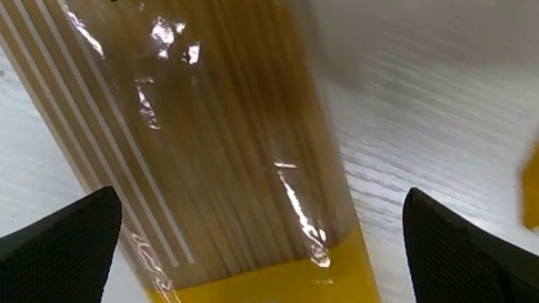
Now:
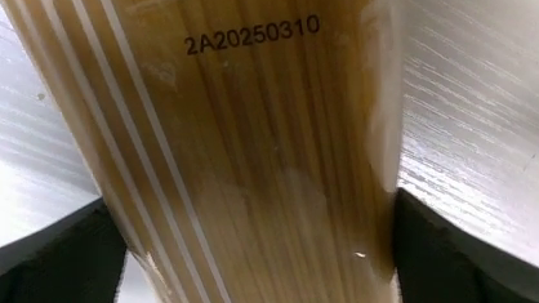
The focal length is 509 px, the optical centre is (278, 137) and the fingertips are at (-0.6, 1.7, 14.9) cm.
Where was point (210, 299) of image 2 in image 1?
[164, 234]
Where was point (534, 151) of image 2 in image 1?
[432, 86]
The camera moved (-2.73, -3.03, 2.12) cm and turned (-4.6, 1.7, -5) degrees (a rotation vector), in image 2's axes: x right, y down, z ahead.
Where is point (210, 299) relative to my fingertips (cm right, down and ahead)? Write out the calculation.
Match in image 1: (164, 234)
Lens distortion: small
With the camera's turn undone = (164, 234) rotated by (4.6, -1.7, 5) degrees = (143, 182)
Parallax in y = 182 - 299 = -117 px
Pixels from centre = 182 - 137 = 45 px
Depth = (focal length * move down - pixels from centre * move ahead) / parallax = (509 * (-3.03) - 45 * 2.12) / (-117) = (-1542.27 - 95.4) / (-117) = -1637.67 / (-117) = 14.0 cm
Right of the camera = (x - centre x) * depth / focal length = (210 - 278) * 14.0 / 509 = -1.9 cm
Down from the camera = (y - centre y) * depth / focal length = (299 - 137) * 14.0 / 509 = 4.5 cm
Offset = (right, down, depth) - fingertips = (-1.9, 4.5, 14.0) - (-0.6, 1.7, 14.9) = (-1.3, 2.8, -0.9) cm
Between the fingers? maybe
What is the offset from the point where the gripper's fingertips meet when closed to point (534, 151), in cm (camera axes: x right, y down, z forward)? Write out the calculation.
Match in image 1: (432, 86)
Lens distortion: small
With the camera's turn undone = (432, 86) rotated by (4.6, -1.7, 5) degrees = (423, 58)
Parallax in x = 423 - 534 = -111 px
Pixels from centre = 423 - 278 = 145 px
Depth = (focal length * move right - pixels from centre * move ahead) / parallax = (509 * (-2.73) - 145 * 2.12) / (-111) = (-1389.57 - 307.4) / (-111) = -1696.97 / (-111) = 15.3 cm
Right of the camera = (x - centre x) * depth / focal length = (534 - 278) * 15.3 / 509 = 7.7 cm
Down from the camera = (y - centre y) * depth / focal length = (151 - 137) * 15.3 / 509 = 0.4 cm
Offset = (right, down, depth) - fingertips = (7.7, 0.4, 15.3) - (-0.6, 1.7, 14.9) = (8.3, -1.3, 0.4) cm
Between the fingers? no
